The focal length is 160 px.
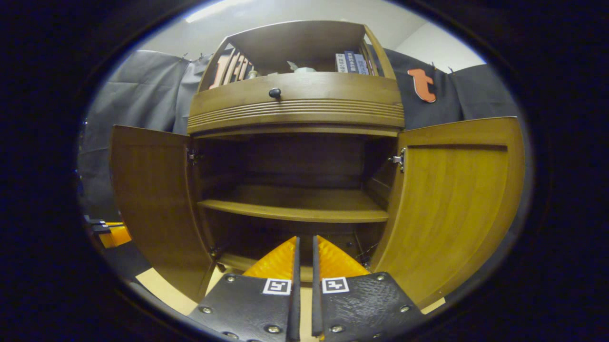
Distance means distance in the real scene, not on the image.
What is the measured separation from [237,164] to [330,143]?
389mm

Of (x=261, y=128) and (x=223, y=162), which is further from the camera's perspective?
(x=223, y=162)

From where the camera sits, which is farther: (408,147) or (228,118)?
(228,118)

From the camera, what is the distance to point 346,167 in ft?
1.874

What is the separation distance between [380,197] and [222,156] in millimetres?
525

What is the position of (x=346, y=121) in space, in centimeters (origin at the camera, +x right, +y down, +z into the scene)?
(7.7, -11.2, 26.0)

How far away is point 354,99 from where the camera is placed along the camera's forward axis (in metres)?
0.254

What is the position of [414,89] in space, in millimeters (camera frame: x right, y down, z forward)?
(596, -526, 542)

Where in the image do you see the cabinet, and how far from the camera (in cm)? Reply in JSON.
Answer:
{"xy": [294, 109], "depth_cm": 26.9}

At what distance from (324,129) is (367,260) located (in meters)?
0.449

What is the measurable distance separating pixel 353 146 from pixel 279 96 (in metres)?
0.384

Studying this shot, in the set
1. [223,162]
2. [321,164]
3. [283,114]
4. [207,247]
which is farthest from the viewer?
[321,164]

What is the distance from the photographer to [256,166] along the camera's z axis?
62.6 centimetres

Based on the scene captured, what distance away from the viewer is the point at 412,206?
21.6cm

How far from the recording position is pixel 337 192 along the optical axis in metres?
0.501

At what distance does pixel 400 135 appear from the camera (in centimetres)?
25.6

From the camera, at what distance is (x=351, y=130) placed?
271 mm

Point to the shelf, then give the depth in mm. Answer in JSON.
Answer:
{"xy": [294, 209], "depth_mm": 359}

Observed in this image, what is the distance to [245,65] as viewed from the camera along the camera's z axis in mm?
526
